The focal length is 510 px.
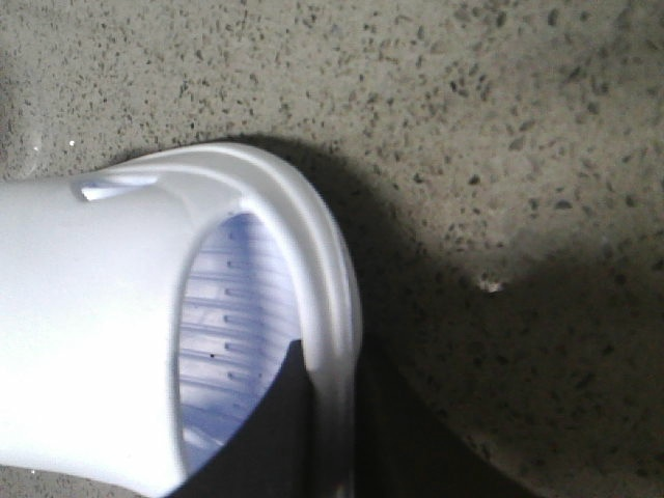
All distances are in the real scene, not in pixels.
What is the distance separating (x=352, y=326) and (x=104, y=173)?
101mm

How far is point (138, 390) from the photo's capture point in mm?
117

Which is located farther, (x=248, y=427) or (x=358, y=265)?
(x=358, y=265)

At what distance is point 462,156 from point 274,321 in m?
0.06

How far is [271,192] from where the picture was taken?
119 millimetres

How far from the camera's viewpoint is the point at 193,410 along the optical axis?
148mm

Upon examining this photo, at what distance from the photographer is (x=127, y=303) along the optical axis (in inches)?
4.73

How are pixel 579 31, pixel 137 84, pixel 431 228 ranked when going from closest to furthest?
pixel 579 31
pixel 431 228
pixel 137 84

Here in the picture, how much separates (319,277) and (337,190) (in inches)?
1.60

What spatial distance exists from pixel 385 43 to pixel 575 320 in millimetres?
78

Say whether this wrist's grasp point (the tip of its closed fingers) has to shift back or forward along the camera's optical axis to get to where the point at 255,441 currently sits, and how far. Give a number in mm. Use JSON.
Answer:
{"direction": "back", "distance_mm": 43}

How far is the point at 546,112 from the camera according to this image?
10.5cm

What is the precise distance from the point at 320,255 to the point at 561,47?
0.06 metres

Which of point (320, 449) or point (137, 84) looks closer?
point (320, 449)

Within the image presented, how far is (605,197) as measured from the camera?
10.0 cm

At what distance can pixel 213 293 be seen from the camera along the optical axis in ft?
0.47

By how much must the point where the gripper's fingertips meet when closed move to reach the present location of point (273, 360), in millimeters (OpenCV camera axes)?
(-17, 1, 17)

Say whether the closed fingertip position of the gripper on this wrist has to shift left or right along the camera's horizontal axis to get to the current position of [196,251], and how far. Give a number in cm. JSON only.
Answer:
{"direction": "left", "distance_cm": 3.4}

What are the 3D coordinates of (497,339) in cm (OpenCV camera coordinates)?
(3.6, 2.3, 11.5)

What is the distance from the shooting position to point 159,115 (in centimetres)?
18.2

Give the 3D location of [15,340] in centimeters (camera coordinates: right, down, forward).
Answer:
(-8.2, 2.6, 13.0)

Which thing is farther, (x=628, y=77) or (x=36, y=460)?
(x=36, y=460)

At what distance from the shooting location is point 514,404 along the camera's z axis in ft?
0.38

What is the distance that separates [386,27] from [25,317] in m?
0.12

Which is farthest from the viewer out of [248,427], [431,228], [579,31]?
[431,228]

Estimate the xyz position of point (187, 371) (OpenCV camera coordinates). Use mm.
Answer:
(-44, 39, 150)

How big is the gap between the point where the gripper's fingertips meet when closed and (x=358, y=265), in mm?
31
